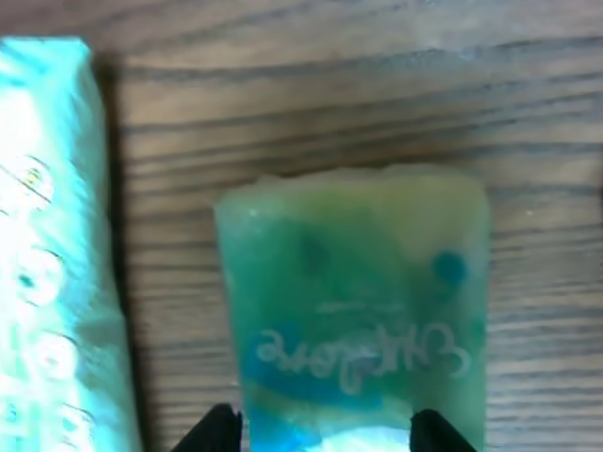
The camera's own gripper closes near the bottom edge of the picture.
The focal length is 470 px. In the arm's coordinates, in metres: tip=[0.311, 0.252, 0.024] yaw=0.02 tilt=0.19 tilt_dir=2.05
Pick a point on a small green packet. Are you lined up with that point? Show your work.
Small green packet: at (351, 321)
Spot straight below the gripper: (338, 427)
Gap right in the image ~ 0.002 m
Gap up in the image ~ 0.024 m
Image right, in the arm's axes = (cos(yaw), sin(yaw)) = (cos(0.02), sin(0.02)) = (1.000, 0.020)
Image up, in the arm's axes = (-sin(yaw), cos(yaw)) = (-0.020, 1.000)
Move = gap right * image right + gap up * image up = 0.002 * (1.000, 0.020) + 0.024 * (-0.020, 1.000) = (0.002, 0.024) m
Target = tip + move = (0.311, 0.252) + (0.002, 0.024) = (0.313, 0.276) m
Length of the move = sqrt(0.002**2 + 0.024**2) = 0.024 m
Lined up (within 0.02 m)? 0.024 >= 0.02, so no
